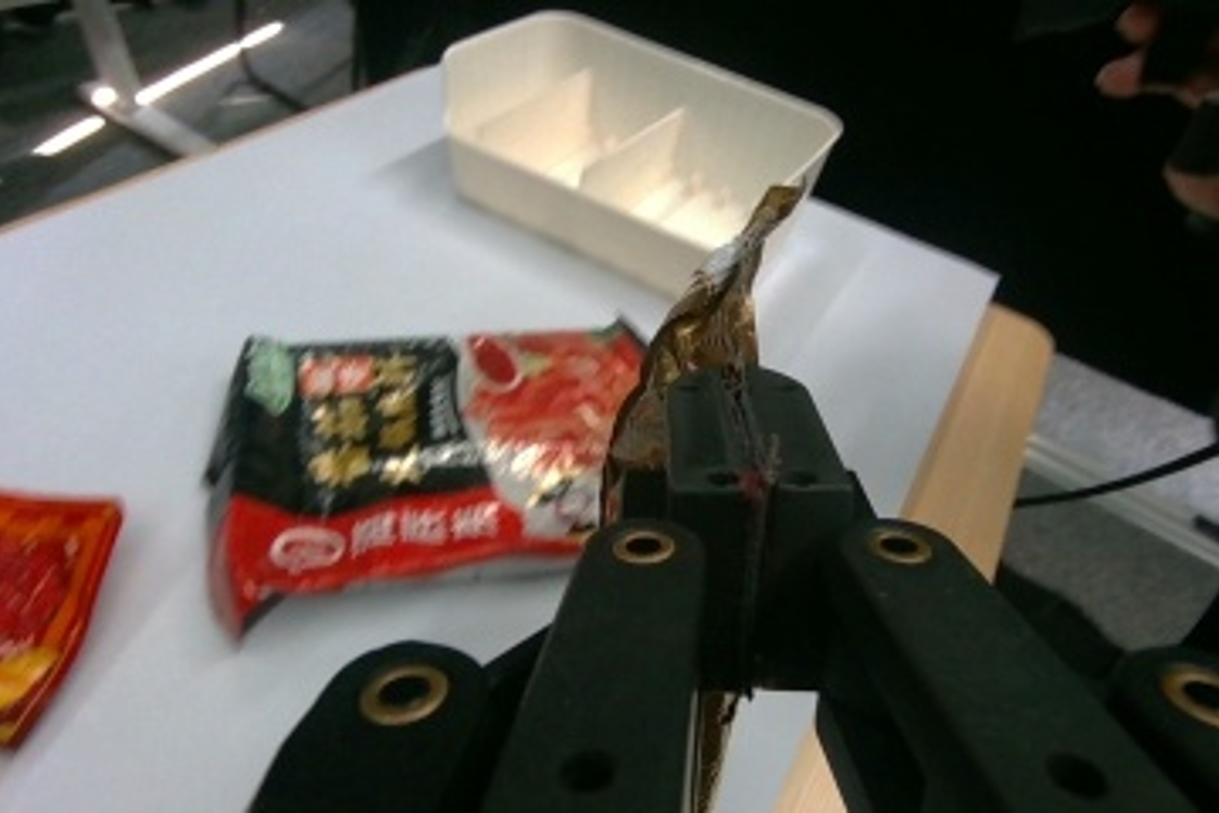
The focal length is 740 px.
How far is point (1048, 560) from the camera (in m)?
1.23
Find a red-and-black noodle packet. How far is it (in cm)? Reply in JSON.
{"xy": [408, 452], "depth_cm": 33.0}
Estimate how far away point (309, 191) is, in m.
0.49
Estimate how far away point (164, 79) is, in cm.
173.9
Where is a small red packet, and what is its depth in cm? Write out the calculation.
Position in the image: (25, 543)
Opposite edges: (15, 744), (32, 494)
Size in the image = √((32 − 15)² + (744 − 494)²) = 251 px
Physical size ≈ 9.3 cm
Distance from the camera = focal length × physical size / size in the image = 740 × 9.3 / 251 = 27.4 cm
